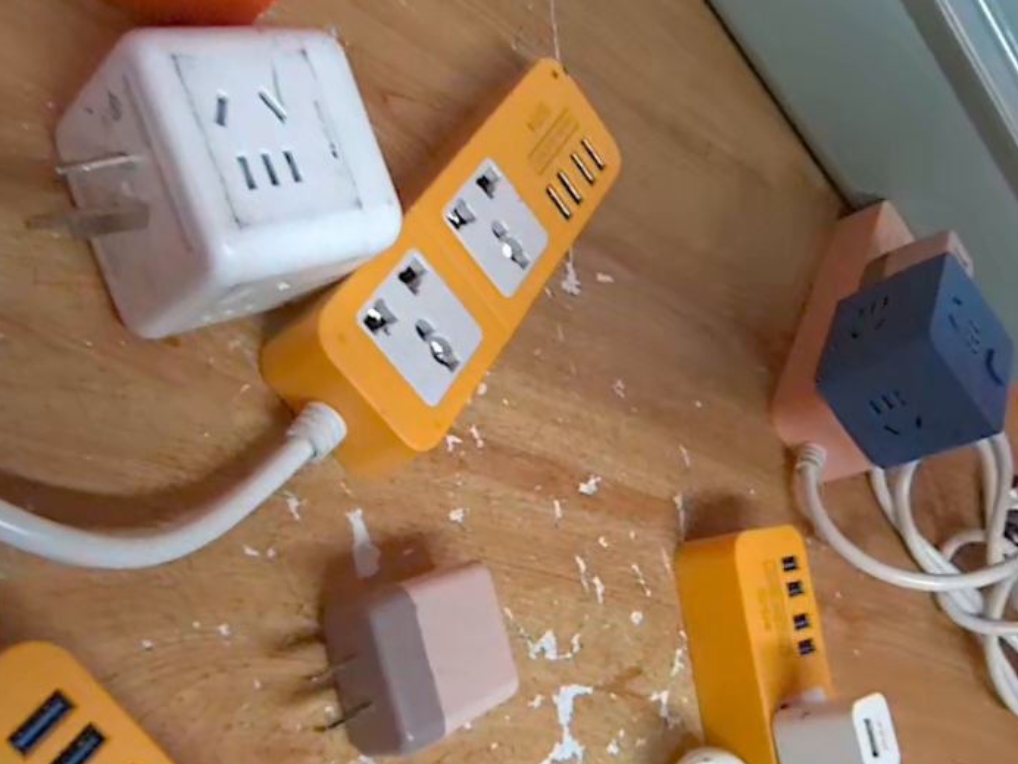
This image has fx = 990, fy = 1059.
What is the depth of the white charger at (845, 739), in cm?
34.4
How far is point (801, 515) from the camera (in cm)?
46.5
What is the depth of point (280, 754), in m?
0.263
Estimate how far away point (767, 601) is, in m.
0.380
